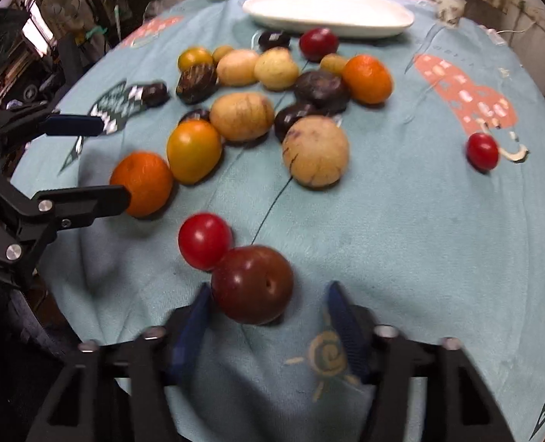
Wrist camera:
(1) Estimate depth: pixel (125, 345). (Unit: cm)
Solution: Estimated at 6.3 cm.
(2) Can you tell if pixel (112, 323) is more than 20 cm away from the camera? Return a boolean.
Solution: false
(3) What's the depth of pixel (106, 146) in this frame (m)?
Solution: Depth: 0.191 m.
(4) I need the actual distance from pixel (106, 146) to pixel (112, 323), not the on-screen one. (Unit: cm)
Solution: It comes to 17.5 cm.
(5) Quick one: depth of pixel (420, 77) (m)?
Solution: About 0.181 m.
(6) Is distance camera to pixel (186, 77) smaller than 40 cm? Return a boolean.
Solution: true
